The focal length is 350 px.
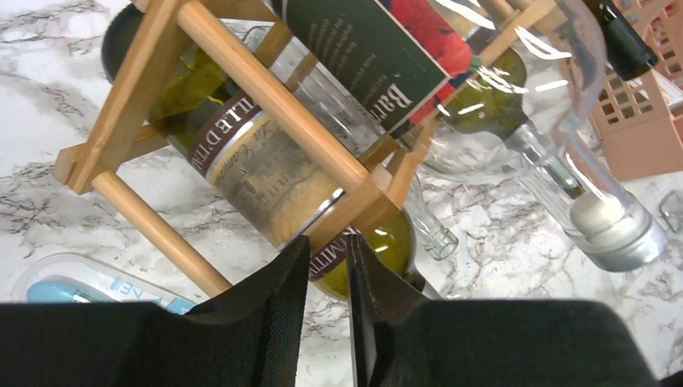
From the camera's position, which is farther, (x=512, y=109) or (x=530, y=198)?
(x=530, y=198)

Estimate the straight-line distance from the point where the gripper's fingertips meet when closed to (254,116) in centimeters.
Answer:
6.5

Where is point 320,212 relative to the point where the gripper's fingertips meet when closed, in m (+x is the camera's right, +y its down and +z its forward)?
(-0.004, -0.012, 0.007)

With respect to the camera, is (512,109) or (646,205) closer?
(512,109)

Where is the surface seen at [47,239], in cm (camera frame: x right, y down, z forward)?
(-26.2, 3.6, 30.3)

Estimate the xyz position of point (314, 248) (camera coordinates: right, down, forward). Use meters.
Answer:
(-0.014, 0.023, 0.161)

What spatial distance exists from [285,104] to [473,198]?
13.52 inches

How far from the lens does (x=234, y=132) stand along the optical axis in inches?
6.23

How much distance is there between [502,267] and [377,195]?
34.5cm

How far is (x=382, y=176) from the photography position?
5.83 inches

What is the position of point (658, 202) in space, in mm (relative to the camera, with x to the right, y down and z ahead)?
(462, 8, 508)

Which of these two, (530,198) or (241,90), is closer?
(241,90)

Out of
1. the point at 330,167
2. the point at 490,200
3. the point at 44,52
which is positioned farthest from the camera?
the point at 490,200

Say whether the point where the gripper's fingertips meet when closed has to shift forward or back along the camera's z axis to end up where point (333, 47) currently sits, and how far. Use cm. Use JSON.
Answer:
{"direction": "back", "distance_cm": 1.8}

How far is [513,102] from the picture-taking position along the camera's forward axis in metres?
0.145

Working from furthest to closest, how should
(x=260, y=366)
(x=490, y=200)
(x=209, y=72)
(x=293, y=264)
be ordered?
(x=490, y=200) → (x=209, y=72) → (x=293, y=264) → (x=260, y=366)

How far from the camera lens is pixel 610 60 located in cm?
30.8

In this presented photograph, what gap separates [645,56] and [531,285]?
268 millimetres

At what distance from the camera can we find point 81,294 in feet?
0.965

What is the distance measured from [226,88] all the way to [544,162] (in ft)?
0.494

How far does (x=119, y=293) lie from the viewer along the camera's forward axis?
310 mm

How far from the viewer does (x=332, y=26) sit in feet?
0.413

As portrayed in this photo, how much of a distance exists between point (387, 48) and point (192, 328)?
0.109 meters

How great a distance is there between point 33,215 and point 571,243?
1.949ft

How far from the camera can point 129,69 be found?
5.66 inches

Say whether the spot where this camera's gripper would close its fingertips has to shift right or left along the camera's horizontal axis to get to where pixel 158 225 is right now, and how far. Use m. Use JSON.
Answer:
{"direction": "left", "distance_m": 0.086}

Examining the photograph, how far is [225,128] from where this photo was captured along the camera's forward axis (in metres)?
0.159
